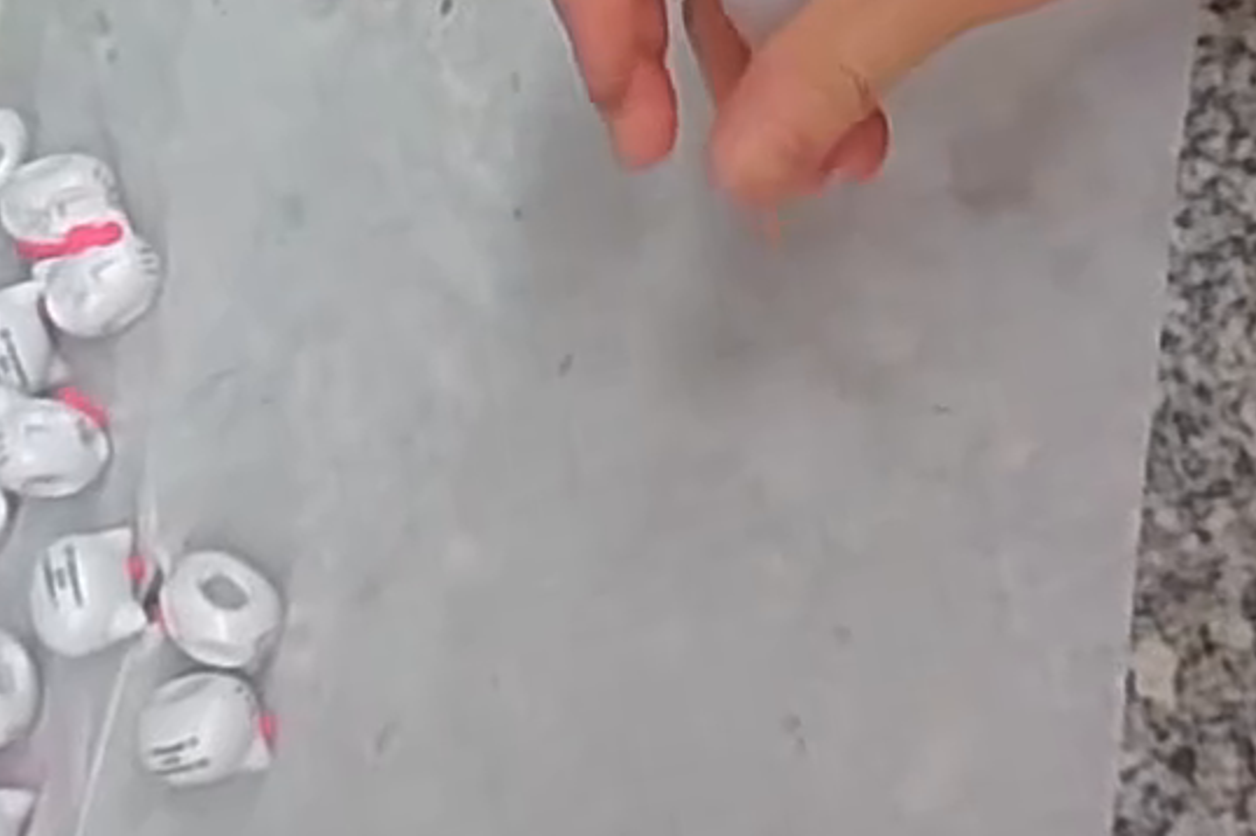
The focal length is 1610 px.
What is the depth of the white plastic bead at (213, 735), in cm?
33.8
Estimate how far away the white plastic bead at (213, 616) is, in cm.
34.2
